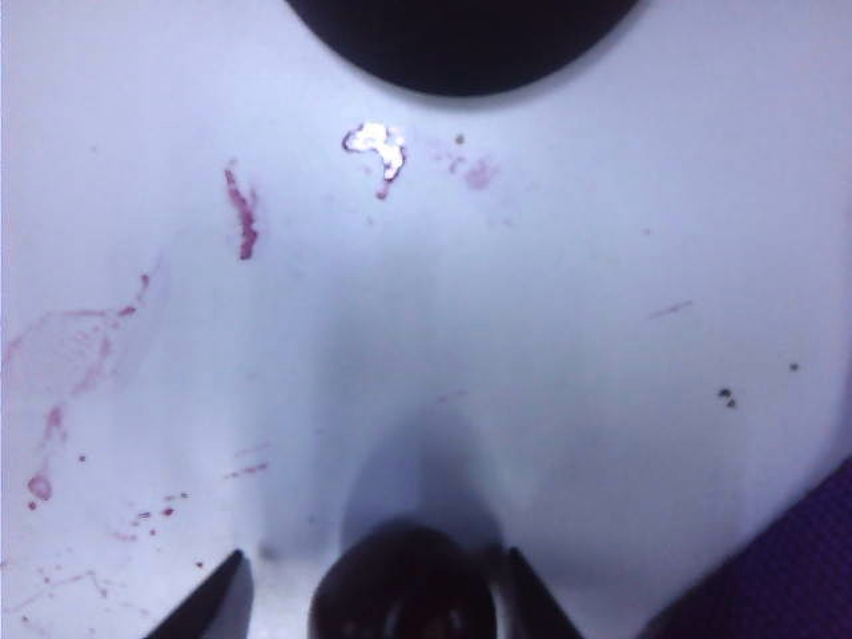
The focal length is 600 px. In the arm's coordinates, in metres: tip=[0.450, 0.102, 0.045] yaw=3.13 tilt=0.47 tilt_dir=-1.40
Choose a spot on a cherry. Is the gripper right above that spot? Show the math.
Cherry: pixel (401, 586)
Going straight down, the gripper lands at: (377, 553)
Offset right in the picture ≈ 0.005 m
Offset up in the picture ≈ -0.002 m
Picture right, in the arm's axes = (cos(yaw), sin(yaw)) = (cos(3.13), sin(3.13)) = (-1.000, 0.012)
Picture up, in the arm's axes = (-sin(yaw), cos(yaw)) = (-0.012, -1.000)
Move = offset right * picture right + offset up * picture up = 0.005 * (-1.000, 0.012) + (-0.002) * (-0.012, -1.000) = (-0.005, 0.002) m
Goal = tip + move = (0.450, 0.102) + (-0.005, 0.002) = (0.445, 0.104) m
Distance to move = sqrt((-0.005)^2 + 0.002^2) = 0.005 m
Lined up (within 0.02 m)? 0.005 < 0.02, so yes
